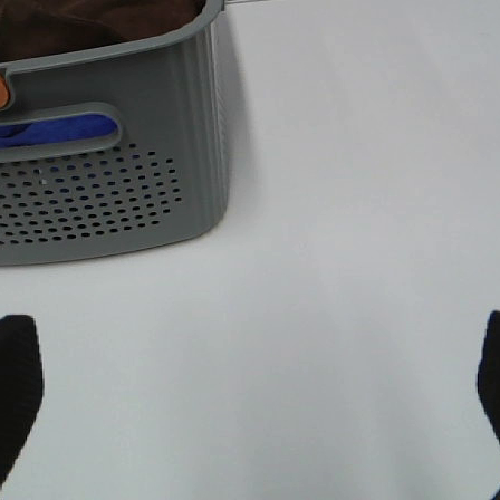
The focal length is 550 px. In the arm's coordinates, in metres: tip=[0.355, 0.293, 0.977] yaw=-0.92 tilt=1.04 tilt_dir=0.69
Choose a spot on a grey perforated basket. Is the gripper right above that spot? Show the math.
Grey perforated basket: pixel (75, 188)
Going straight down, the gripper lands: below the image
Gap right in the image ≈ -0.131 m
Gap up in the image ≈ 0.191 m
Image right, in the arm's axes = (cos(yaw), sin(yaw)) = (cos(-0.92), sin(-0.92)) = (0.606, -0.796)
Image up, in the arm's axes = (-sin(yaw), cos(yaw)) = (0.796, 0.606)
Move = gap right × image right + gap up × image up = -0.131 × (0.606, -0.796) + 0.191 × (0.796, 0.606) = (0.073, 0.220) m
Goal = tip + move = (0.355, 0.293) + (0.073, 0.220) = (0.428, 0.513) m
Length of the move = √(0.073² + 0.220²) = 0.232 m
Lined up (within 0.02 m)? 0.232 ≥ 0.02, so no
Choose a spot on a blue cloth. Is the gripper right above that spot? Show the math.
Blue cloth: pixel (30, 134)
Going straight down, the gripper lands: below the image
Gap right in the image ≈ -0.145 m
Gap up in the image ≈ 0.196 m
Image right, in the arm's axes = (cos(yaw), sin(yaw)) = (cos(-0.92), sin(-0.92)) = (0.606, -0.796)
Image up, in the arm's axes = (-sin(yaw), cos(yaw)) = (0.796, 0.606)
Move = gap right × image right + gap up × image up = -0.145 × (0.606, -0.796) + 0.196 × (0.796, 0.606) = (0.068, 0.234) m
Goal = tip + move = (0.355, 0.293) + (0.068, 0.234) = (0.423, 0.527) m
Length of the move = √(0.068² + 0.234²) = 0.244 m
Lined up (within 0.02 m)? 0.244 ≥ 0.02, so no
